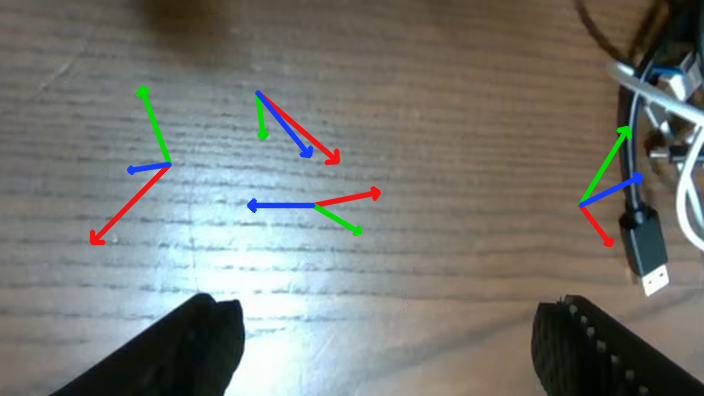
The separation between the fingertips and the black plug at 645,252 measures 16 cm.
